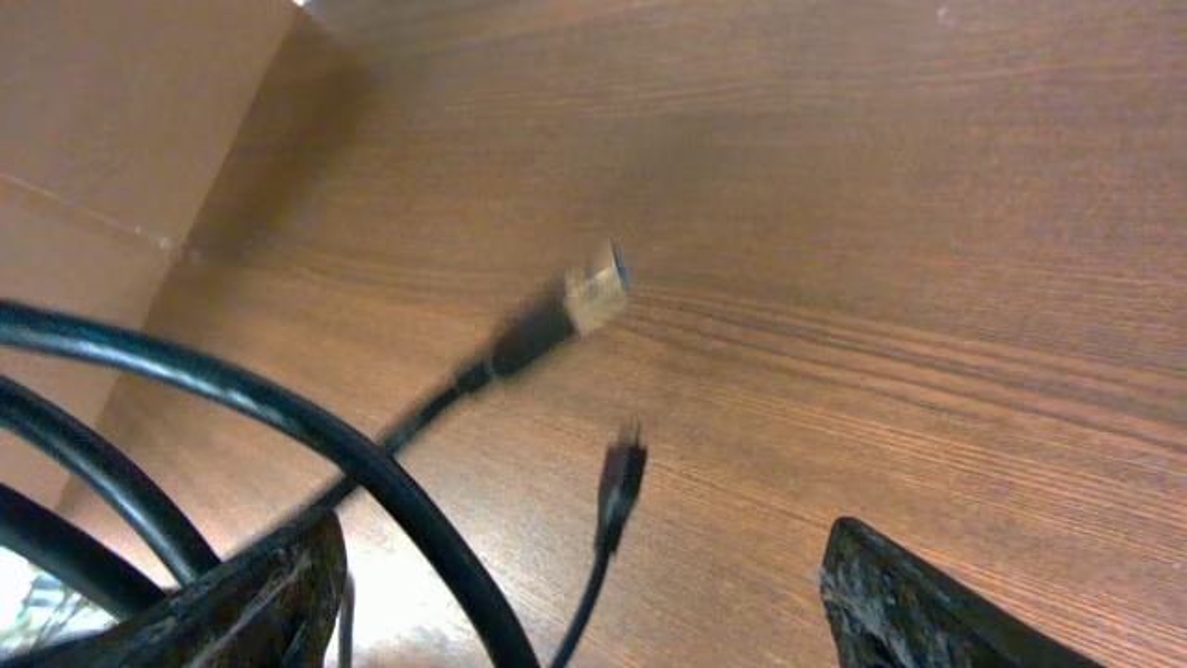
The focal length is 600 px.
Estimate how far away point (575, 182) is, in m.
0.456
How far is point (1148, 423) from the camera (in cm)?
23.5
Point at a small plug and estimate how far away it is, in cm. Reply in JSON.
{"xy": [624, 466], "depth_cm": 35.4}
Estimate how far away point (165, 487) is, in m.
0.644
